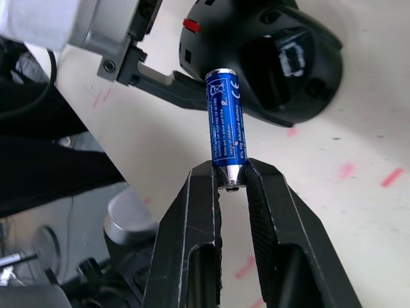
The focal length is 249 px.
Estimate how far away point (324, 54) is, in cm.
12.1
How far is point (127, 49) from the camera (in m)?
0.122
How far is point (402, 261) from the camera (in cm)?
12.1
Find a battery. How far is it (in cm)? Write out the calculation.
Pixel: (226, 123)
Endpoints: (219, 68), (233, 189)
Span in pixels = √((233 − 219)² + (189 − 68)²) = 122 px
Real span ≈ 5.0 cm
Distance from the camera = focal length × real span ÷ span in pixels = 249 × 5.0 ÷ 122 = 10.2 cm
